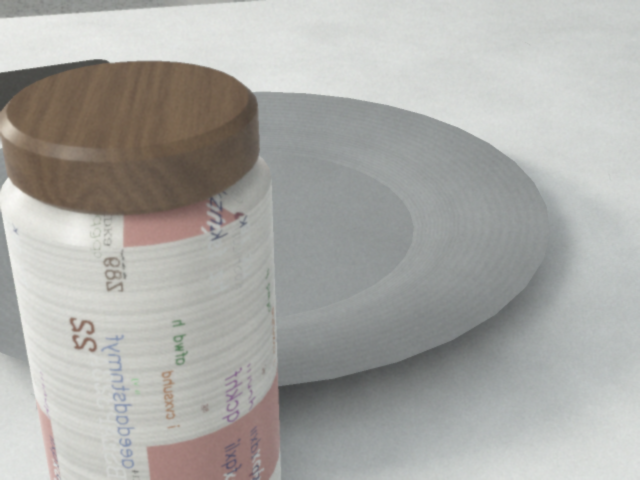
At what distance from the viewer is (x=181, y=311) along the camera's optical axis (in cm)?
21.4

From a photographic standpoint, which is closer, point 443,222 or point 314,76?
point 443,222

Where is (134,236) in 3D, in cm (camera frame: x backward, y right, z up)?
(-20.4, -3.8, 0.1)

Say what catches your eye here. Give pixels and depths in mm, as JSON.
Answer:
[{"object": "jar", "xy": [145, 271], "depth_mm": 207}]

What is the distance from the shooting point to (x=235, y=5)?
70.7cm

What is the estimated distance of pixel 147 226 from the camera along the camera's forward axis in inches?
8.07

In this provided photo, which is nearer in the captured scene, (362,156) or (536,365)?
(536,365)

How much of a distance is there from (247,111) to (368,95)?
1.125 feet

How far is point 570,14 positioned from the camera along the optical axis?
0.684 metres

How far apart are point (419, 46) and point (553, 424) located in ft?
1.196

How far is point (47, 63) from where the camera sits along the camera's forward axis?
0.601 metres

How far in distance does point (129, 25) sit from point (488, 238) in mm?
369

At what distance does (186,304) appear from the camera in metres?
0.214

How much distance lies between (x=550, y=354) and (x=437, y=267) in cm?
5.5

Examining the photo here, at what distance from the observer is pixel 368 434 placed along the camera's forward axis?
304 mm

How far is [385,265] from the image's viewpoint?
384mm

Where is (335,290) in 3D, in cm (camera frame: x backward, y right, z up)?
(-36.8, 0.6, -1.9)
